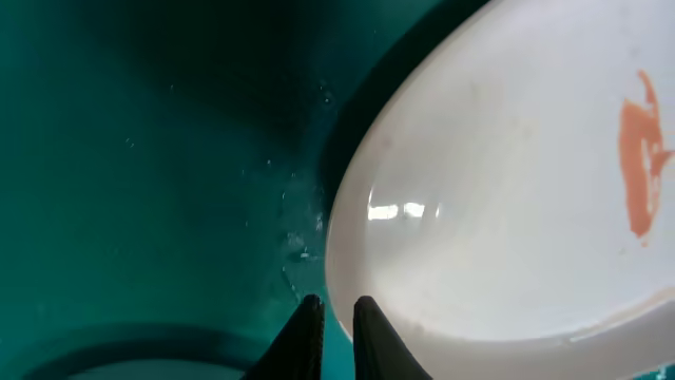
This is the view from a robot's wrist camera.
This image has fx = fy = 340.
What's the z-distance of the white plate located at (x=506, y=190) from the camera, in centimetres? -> 11.8
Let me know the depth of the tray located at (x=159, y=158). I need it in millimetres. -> 113
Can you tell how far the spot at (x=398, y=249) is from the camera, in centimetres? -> 13.1
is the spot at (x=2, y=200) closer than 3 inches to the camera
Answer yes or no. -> no
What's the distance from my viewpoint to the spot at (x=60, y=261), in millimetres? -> 134
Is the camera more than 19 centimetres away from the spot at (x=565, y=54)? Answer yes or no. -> no
